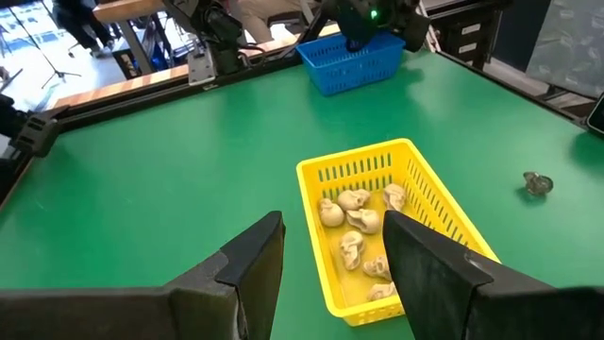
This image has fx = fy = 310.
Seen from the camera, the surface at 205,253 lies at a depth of 29.7 cm.
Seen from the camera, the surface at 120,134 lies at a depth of 49.9 cm.
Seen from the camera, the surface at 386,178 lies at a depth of 30.9 cm.
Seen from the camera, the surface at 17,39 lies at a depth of 322.9 cm.
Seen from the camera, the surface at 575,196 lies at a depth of 28.2 cm.
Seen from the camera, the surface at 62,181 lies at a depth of 42.3 cm.
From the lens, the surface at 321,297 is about 24.8 cm away.
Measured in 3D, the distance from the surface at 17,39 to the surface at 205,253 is 442.9 cm.
